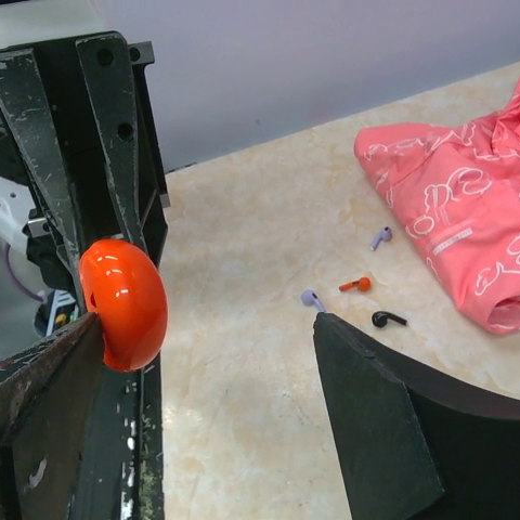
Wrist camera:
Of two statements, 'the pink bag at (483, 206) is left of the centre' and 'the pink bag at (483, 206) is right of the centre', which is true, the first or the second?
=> the second
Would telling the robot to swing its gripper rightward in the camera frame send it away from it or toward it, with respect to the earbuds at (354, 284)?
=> toward it
